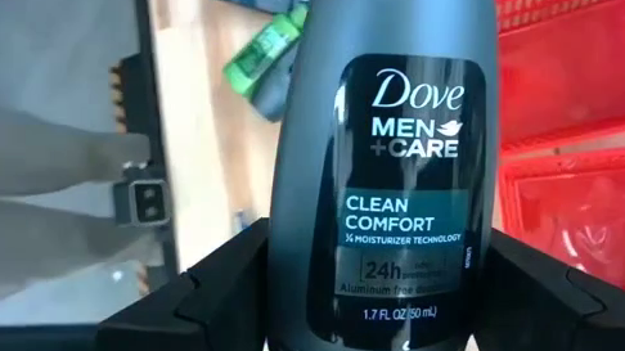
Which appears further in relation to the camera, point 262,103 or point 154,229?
point 154,229

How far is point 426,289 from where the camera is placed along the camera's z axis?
0.240 ft

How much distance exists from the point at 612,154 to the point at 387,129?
0.859 ft

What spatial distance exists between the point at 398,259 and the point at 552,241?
0.30 metres

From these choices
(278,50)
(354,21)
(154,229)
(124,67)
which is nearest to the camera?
(354,21)

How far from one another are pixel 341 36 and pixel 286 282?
0.146 ft

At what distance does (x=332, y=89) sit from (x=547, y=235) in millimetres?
311

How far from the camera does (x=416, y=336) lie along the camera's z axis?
74 millimetres

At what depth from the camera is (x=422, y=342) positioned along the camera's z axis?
75 mm

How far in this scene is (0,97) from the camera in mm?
1800

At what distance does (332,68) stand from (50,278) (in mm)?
1170

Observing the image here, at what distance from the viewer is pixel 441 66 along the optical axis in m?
0.07

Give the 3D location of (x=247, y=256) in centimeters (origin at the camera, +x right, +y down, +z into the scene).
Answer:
(-1.2, 1.6, 8.2)

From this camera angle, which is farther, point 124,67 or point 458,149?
point 124,67

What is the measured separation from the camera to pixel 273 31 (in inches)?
14.84

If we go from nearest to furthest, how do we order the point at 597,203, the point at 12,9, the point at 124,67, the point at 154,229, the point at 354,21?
the point at 354,21, the point at 597,203, the point at 154,229, the point at 124,67, the point at 12,9

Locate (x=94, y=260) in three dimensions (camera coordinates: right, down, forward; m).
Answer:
(-0.568, 0.221, 1.120)

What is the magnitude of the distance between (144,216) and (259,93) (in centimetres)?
16.3

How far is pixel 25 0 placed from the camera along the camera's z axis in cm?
176.3

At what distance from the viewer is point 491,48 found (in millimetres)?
70

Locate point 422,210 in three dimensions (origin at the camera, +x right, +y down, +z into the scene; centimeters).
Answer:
(1.9, 0.6, 7.0)

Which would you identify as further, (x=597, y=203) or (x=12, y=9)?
(x=12, y=9)

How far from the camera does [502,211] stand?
280 mm
